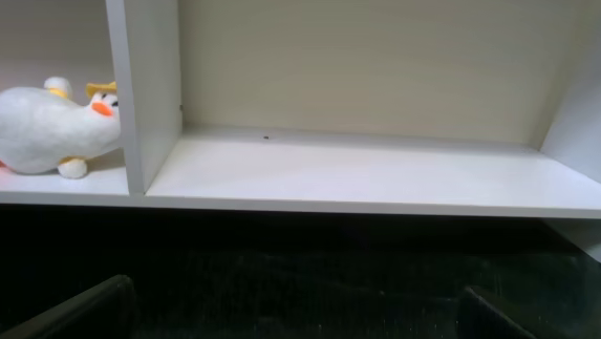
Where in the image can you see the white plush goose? (45,129)
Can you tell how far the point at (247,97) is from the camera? around 0.472 m
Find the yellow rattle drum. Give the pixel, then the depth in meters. yellow rattle drum not visible
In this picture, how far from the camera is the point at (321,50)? around 0.455 m
